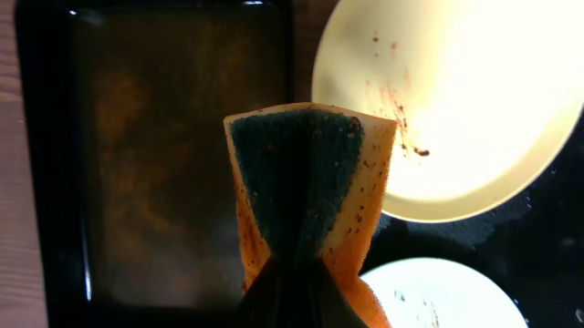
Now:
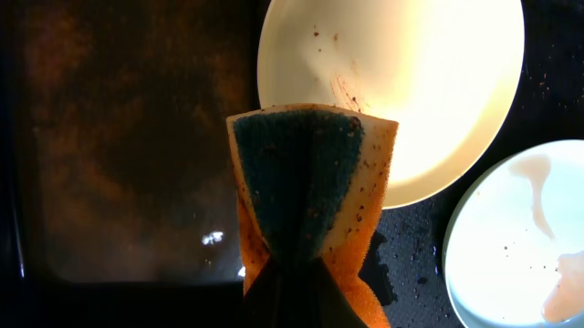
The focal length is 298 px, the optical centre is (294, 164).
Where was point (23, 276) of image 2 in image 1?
[89, 299]
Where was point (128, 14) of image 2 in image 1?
[177, 72]
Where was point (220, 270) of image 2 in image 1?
hidden
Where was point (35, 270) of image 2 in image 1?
[98, 292]
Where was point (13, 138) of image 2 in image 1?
[84, 180]
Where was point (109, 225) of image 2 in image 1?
[160, 256]
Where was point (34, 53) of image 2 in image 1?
[102, 109]
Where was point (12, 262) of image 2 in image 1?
[81, 287]
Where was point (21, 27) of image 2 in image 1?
[94, 89]
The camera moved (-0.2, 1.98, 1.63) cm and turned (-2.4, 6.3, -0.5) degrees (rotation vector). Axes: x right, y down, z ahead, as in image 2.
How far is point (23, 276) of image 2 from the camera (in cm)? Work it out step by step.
Same point in image 1: (89, 299)
Lens distortion: small
With the camera's turn undone = (89, 299) rotated by (2.4, -6.3, 0.5) degrees = (40, 293)
Disparity in x = 40 - 23 = 17 px
Pixels from centre = 40 - 294 = -254 px
Depth = (focal length × move right - pixels from centre × move ahead) / disparity = (298 × (-0.2) - (-254) × 1.63) / 17 = (-59.6 - (-414.02)) / 17 = 354.42 / 17 = 20.8 cm
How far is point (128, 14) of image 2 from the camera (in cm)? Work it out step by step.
Same point in image 1: (177, 72)
Lens distortion: small
With the camera's turn undone = (177, 72) rotated by (2.4, -6.3, 0.5) degrees = (136, 52)
Disparity in y = 52 - 14 = 38 px
Pixels from centre = 52 - 164 = -112 px
Depth = (focal length × move down - pixels from centre × move ahead) / disparity = (298 × 1.98 - (-112) × 1.63) / 38 = (590.04 - (-182.56)) / 38 = 772.6 / 38 = 20.3 cm
